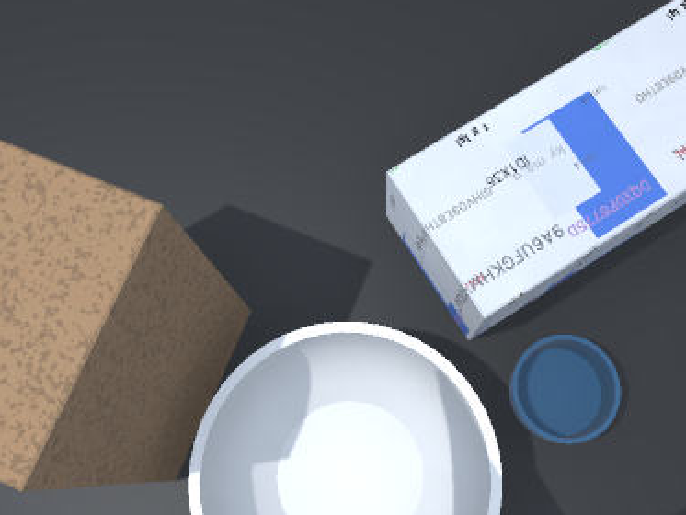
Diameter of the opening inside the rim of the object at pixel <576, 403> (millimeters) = 37
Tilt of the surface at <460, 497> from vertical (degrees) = 29
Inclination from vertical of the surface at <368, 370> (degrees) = 34
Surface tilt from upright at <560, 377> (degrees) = 90
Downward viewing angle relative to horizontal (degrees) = 77
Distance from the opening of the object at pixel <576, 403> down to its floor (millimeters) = 17
